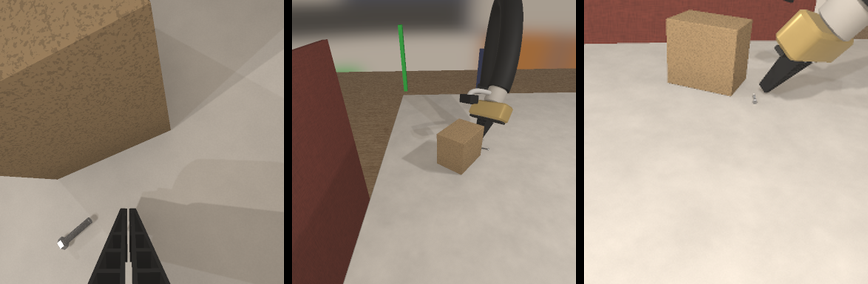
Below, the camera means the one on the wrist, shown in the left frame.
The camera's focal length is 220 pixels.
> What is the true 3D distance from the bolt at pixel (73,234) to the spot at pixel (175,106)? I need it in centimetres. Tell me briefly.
approx 9.5 cm
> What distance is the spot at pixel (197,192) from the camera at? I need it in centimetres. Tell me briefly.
12.2 cm or so.
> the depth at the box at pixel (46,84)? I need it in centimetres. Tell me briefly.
Approximately 4.9 cm.
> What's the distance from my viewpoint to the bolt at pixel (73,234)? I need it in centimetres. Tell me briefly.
Around 12.3 cm.
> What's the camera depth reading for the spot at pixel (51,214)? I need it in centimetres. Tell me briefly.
Its depth is about 13.3 cm.
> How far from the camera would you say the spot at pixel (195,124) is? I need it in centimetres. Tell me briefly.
It's roughly 12.9 cm from the lens.
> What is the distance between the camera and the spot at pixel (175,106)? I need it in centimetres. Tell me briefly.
That's 13.3 cm.
